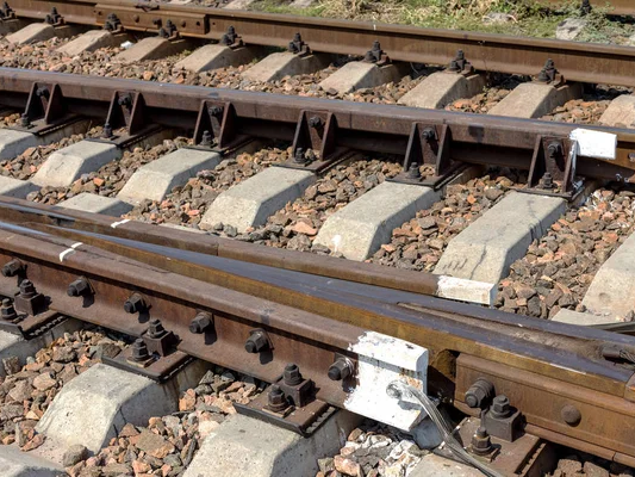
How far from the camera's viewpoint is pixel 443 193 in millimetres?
6151

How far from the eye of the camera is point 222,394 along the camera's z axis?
4.32 metres

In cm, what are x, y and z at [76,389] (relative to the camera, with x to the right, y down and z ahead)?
(-102, 64, 426)

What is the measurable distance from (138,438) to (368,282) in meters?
1.24

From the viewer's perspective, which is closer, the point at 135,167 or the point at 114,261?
the point at 114,261

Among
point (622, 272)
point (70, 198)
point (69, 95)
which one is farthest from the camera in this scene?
point (69, 95)

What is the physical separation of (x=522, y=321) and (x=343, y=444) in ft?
2.80

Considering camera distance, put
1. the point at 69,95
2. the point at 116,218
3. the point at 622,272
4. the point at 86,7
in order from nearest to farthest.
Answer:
the point at 622,272, the point at 116,218, the point at 69,95, the point at 86,7

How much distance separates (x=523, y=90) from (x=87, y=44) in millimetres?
5177

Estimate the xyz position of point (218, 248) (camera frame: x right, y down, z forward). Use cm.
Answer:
(-49, 5, 500)

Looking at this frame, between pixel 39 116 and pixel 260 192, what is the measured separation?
3016mm

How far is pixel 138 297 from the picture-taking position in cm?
463

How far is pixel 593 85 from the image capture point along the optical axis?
8.06 metres

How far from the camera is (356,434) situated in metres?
3.96

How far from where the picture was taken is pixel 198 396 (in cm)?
436

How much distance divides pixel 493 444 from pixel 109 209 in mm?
3523

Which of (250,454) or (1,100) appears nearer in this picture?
(250,454)

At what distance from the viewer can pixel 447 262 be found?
16.9 ft

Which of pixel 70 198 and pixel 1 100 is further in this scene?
pixel 1 100

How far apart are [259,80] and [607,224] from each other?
4.24m

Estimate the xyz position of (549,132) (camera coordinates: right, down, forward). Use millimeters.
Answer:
(1372, -623, 5921)

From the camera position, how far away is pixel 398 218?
5.71 meters

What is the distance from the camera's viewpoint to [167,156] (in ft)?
23.3
